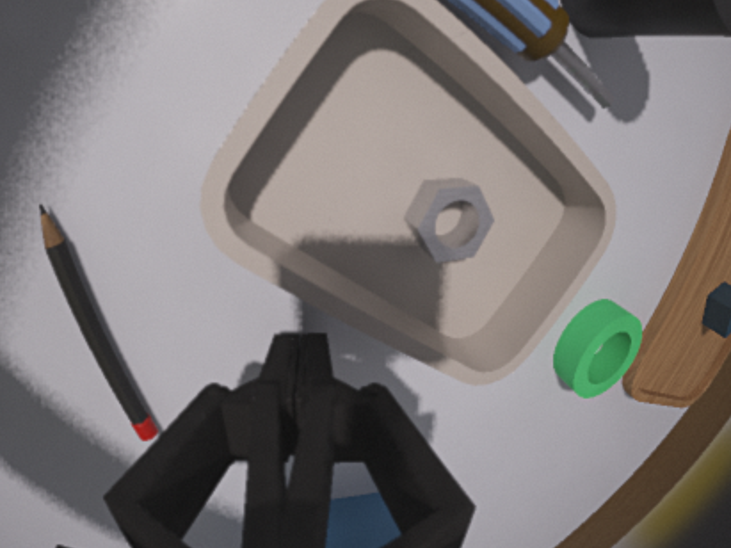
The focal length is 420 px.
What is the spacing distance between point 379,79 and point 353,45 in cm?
1.4

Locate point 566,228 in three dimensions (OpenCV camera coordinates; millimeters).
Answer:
(85, -17, 165)

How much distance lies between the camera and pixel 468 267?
0.542ft

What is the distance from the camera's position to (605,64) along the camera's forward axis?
0.490ft

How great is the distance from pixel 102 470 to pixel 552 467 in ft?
0.91

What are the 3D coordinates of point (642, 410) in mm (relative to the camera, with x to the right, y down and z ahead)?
(217, 110, 273)

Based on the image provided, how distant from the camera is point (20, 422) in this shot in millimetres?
145

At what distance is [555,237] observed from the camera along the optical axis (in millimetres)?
168

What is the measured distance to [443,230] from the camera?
0.15m

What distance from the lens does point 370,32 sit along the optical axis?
0.392ft

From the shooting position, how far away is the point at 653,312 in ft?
0.74

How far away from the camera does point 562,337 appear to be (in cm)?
20.1
